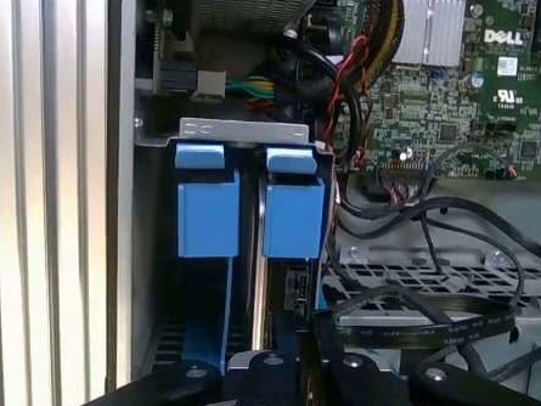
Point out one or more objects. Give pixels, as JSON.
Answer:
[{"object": "flat black wire", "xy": [428, 310]}]

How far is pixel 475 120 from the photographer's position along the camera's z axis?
31.2cm

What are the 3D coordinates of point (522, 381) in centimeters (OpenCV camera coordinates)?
(13.3, 9.4, 25.8)

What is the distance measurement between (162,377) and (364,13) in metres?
0.257

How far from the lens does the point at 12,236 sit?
31.9 centimetres

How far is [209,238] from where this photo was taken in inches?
6.64

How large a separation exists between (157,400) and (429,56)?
271 millimetres

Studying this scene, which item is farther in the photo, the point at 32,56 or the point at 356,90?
the point at 32,56

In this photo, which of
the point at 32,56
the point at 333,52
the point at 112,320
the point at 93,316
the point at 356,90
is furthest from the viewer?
the point at 93,316

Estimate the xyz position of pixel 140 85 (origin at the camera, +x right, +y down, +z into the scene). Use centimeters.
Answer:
(-4.1, -3.7, 15.0)

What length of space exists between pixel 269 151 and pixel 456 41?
7.63 inches

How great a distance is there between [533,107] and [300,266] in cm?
23.0

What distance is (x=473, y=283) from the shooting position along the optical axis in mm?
298

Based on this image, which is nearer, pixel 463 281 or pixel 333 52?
pixel 333 52

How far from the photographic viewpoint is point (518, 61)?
1.015ft

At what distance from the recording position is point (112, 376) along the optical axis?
0.170m

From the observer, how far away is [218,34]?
11.06 inches

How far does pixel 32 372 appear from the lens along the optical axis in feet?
1.102
